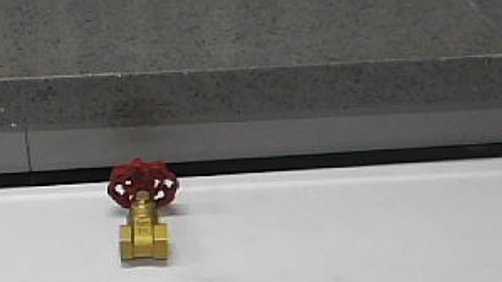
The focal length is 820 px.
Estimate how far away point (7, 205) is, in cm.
62.6
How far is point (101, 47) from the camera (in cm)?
62.8
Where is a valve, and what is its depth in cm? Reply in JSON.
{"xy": [141, 187], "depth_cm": 59.5}
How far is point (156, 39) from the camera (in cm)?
63.6
